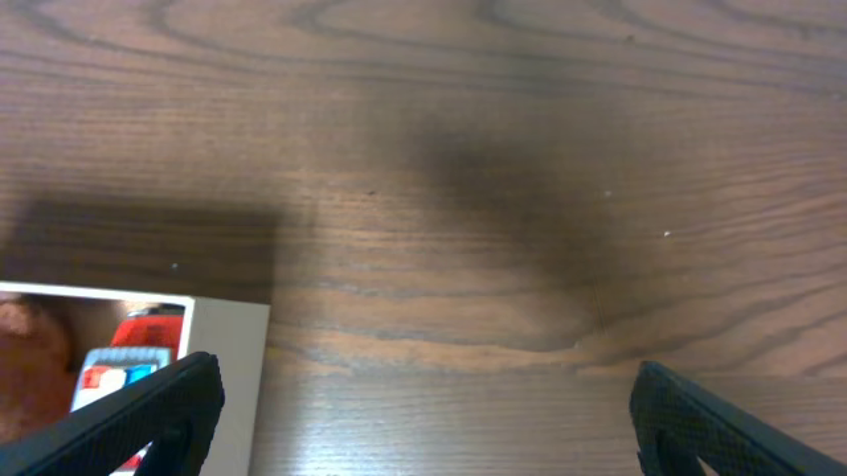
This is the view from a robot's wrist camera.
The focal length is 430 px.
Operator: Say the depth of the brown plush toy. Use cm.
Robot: 20 centimeters.
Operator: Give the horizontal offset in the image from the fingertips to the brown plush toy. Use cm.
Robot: 18 centimeters left.
